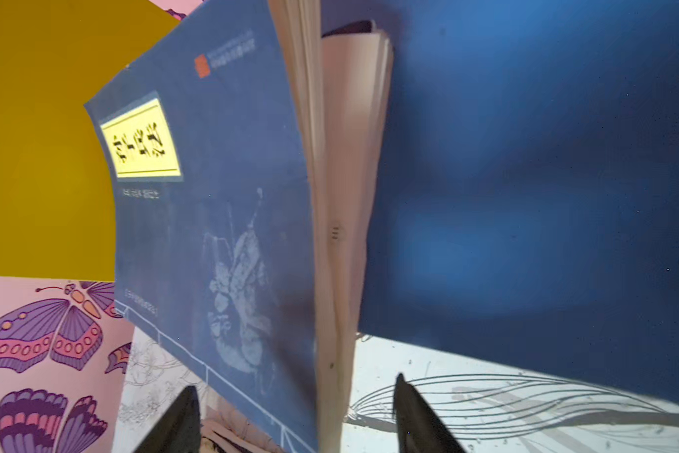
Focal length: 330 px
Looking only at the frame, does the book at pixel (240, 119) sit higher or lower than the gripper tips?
higher
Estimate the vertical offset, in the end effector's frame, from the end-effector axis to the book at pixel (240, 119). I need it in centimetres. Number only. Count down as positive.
-6.5
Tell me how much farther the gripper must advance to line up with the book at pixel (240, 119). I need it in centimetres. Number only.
4.5
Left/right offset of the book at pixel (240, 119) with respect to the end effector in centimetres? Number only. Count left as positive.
+1.6
